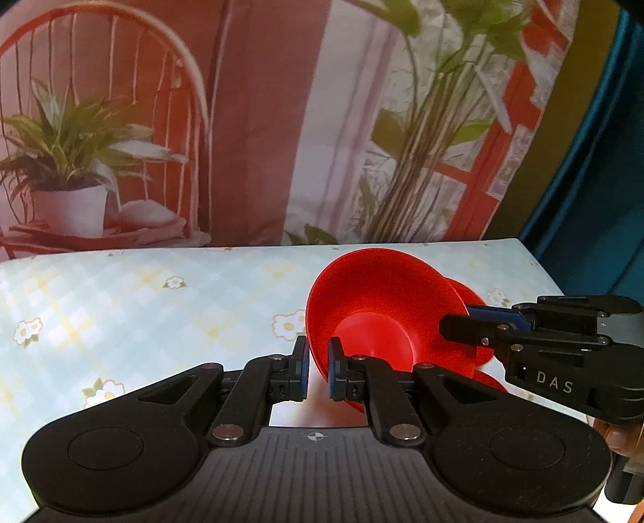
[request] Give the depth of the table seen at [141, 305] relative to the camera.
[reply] roughly 28.5 centimeters
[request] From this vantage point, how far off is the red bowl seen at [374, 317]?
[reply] roughly 22.3 centimeters
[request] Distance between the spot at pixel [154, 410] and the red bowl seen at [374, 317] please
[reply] roughly 18.3 centimeters
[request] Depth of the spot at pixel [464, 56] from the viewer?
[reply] roughly 29.0 centimeters
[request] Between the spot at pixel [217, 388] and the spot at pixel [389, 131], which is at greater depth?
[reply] the spot at pixel [389, 131]
